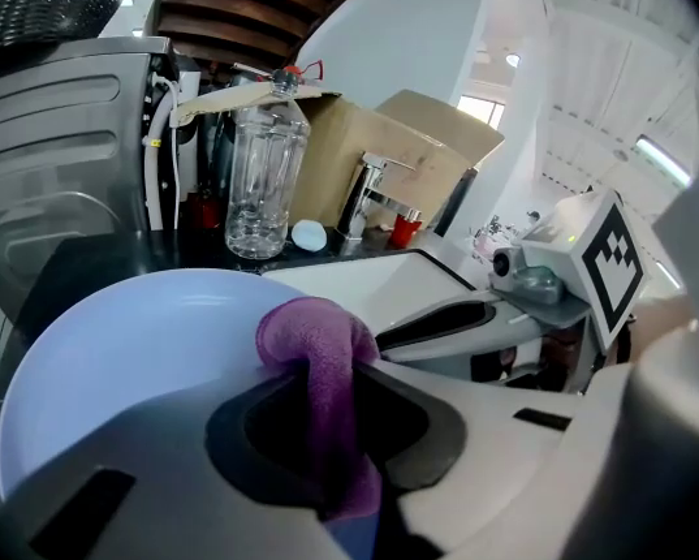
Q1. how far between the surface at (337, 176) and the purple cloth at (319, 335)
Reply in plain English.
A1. Approximately 13.6 inches.

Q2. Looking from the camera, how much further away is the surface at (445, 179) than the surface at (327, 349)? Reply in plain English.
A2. Around 17.9 inches, I think.

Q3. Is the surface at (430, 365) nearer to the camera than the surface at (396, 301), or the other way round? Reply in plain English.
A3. Pretty sure it's the surface at (430, 365).

